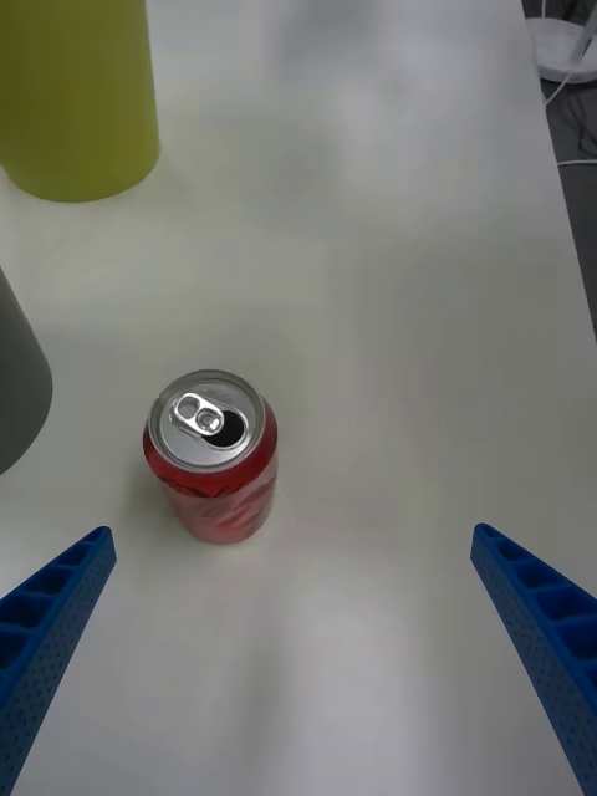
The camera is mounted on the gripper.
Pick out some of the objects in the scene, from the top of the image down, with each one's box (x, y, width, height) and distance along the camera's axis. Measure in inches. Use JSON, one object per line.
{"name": "yellow-green cylinder", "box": [0, 0, 159, 201], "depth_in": 15.9}
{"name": "white round base", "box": [526, 17, 71, 66], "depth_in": 83.9}
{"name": "red soda can", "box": [143, 369, 134, 175], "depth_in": 9.1}

